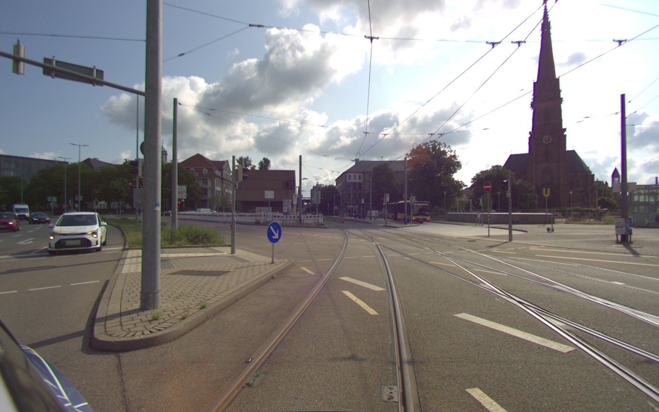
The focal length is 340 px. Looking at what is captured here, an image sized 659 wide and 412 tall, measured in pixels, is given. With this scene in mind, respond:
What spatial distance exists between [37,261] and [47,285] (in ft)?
14.6

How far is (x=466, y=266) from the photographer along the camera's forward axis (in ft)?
31.1

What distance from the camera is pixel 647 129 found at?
17734mm

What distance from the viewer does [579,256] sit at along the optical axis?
39.3 ft

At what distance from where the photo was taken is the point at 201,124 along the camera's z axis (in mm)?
4093

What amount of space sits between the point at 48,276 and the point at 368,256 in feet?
28.3

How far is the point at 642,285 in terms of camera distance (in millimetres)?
7061

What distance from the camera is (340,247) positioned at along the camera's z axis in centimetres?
1472

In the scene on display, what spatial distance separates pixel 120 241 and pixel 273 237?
778 centimetres

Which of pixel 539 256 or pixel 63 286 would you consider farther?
pixel 539 256

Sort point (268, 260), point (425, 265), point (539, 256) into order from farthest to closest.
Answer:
point (539, 256)
point (268, 260)
point (425, 265)

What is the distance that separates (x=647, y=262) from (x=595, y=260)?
4.41 ft

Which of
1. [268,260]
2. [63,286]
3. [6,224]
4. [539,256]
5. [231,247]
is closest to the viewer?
[63,286]

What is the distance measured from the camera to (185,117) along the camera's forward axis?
13.3 ft

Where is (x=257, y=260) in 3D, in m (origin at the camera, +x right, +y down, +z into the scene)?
(-2.00, 1.63, 10.31)

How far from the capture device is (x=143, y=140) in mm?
30408

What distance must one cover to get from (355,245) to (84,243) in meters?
10.4

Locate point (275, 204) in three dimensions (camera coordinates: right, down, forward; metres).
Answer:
(-7.96, -0.11, 55.73)

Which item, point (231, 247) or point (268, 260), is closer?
point (268, 260)

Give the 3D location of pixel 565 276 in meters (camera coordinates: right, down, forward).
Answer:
(5.73, 1.65, 8.14)

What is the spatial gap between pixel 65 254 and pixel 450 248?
14478 millimetres

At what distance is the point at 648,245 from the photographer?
17.2 meters

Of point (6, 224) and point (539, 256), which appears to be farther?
point (6, 224)
